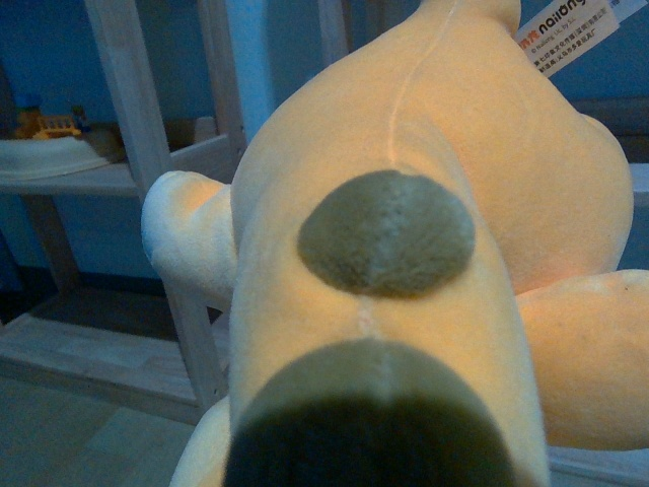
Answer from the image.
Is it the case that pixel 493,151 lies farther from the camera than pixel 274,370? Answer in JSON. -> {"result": true}
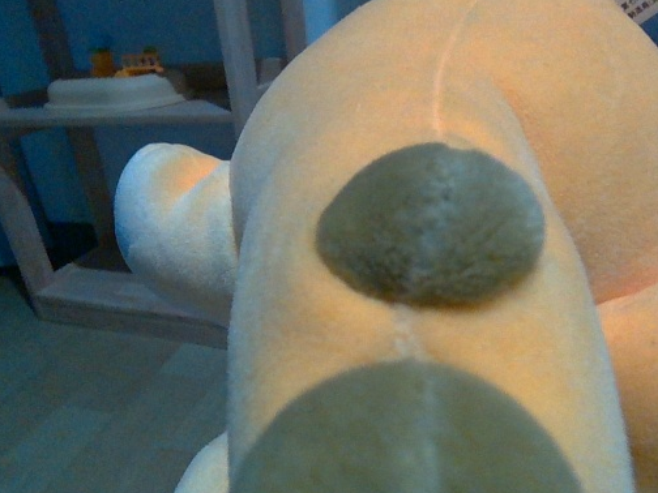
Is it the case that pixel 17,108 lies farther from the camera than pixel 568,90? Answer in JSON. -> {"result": true}
